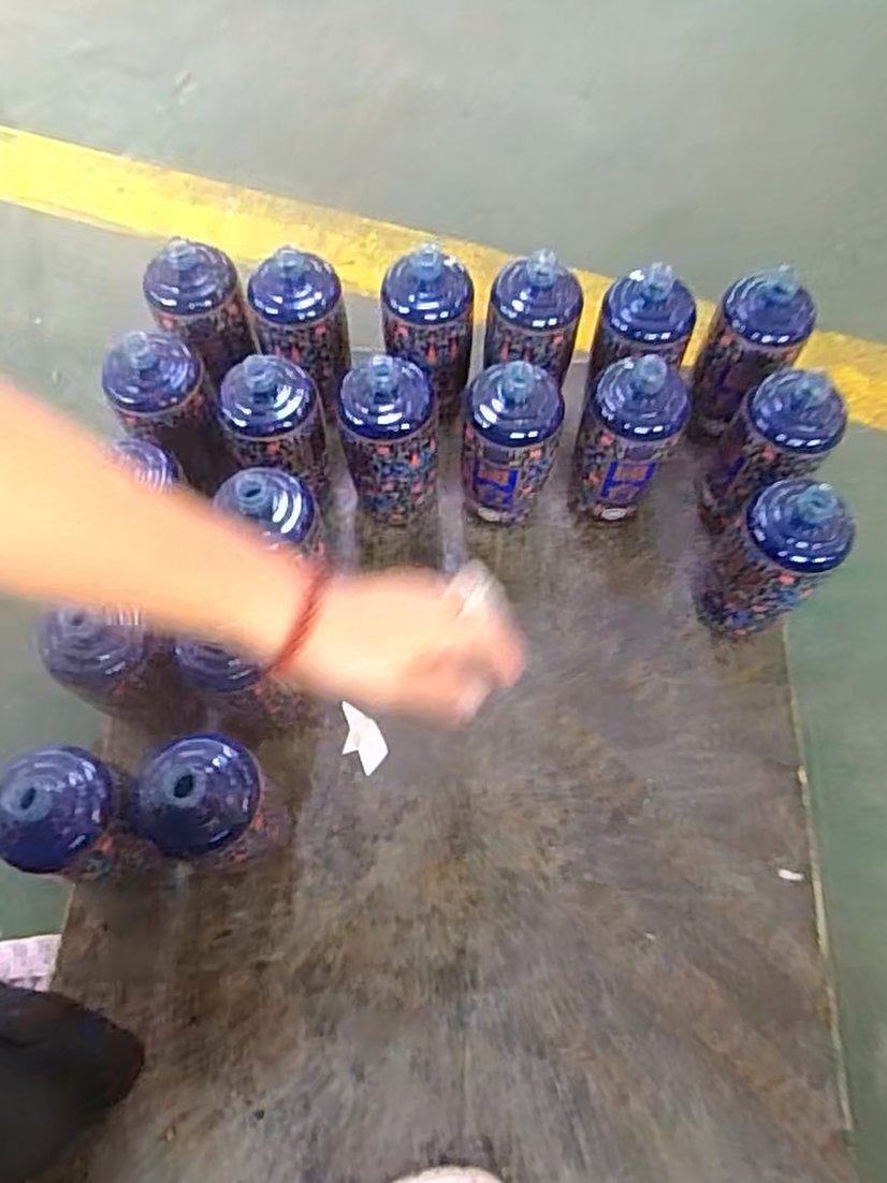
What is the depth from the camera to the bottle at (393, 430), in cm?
69.9
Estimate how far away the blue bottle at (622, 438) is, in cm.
70.5
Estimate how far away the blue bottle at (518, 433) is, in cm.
69.4
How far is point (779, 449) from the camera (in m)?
0.66
